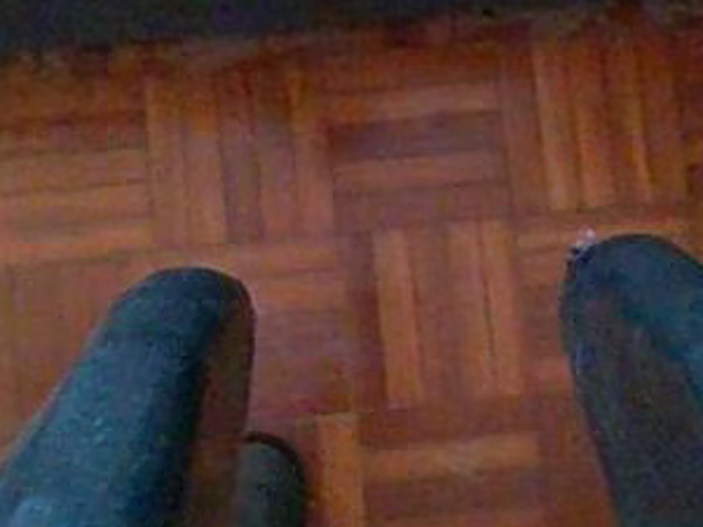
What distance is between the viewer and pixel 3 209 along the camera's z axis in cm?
68.6

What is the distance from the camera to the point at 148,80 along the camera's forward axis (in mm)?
681

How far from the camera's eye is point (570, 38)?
2.222 ft

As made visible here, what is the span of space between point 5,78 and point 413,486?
0.411m

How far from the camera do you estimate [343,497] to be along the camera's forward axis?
0.669 m

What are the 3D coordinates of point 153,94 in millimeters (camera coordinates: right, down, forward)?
(-142, -121, 682)

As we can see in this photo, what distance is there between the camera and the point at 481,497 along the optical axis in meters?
0.669

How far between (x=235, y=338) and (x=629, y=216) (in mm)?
615

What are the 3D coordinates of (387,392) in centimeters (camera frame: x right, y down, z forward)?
(2.6, 9.1, 67.3)

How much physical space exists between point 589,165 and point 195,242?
29.0cm

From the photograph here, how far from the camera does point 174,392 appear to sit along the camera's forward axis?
70 mm

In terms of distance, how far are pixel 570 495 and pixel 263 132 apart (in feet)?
1.116

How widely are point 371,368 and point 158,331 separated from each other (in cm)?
60.0

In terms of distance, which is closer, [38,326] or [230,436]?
[230,436]

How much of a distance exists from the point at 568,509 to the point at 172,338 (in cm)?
63.8

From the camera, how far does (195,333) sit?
80 mm

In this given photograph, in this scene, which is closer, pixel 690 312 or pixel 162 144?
pixel 690 312

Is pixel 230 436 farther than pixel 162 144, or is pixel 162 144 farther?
pixel 162 144

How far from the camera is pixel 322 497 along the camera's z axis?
26.32 inches

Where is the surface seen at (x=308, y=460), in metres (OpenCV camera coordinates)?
(-0.030, 0.138, 0.670)

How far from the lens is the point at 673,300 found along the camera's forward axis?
78mm
